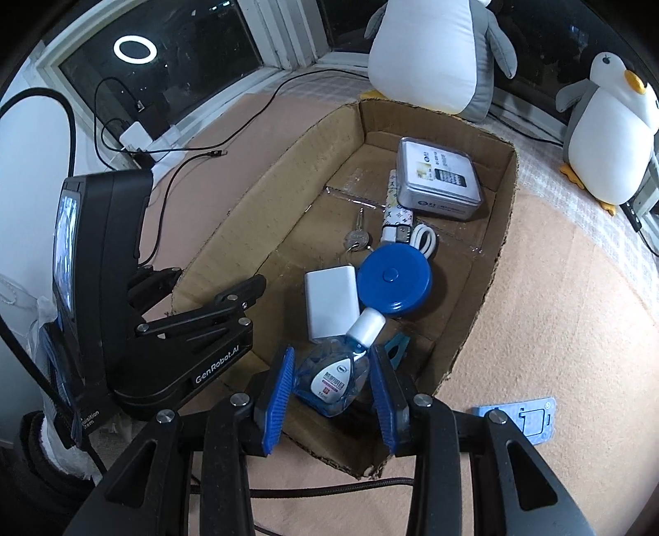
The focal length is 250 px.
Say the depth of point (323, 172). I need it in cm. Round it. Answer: 23 cm
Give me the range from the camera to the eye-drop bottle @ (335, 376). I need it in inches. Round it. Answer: 4 in
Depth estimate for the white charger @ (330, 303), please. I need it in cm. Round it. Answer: 16 cm
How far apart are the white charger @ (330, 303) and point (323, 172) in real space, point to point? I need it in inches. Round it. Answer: 5 in
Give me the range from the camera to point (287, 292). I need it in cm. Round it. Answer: 20 cm
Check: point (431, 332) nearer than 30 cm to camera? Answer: Yes
